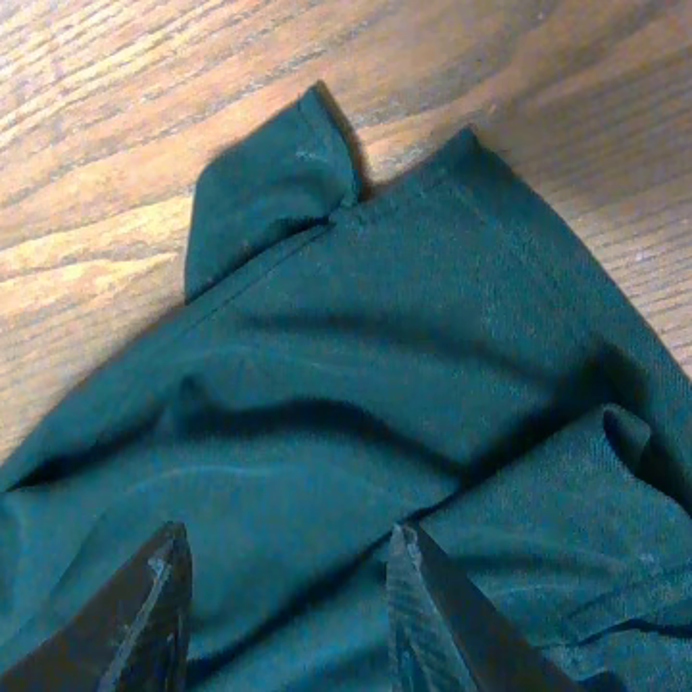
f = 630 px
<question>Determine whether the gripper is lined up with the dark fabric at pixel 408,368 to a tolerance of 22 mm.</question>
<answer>no</answer>
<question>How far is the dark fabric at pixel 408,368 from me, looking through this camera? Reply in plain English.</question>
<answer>218 mm.</answer>
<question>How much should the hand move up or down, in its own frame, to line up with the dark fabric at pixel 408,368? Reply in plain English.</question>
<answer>You'd move 27 mm down.</answer>
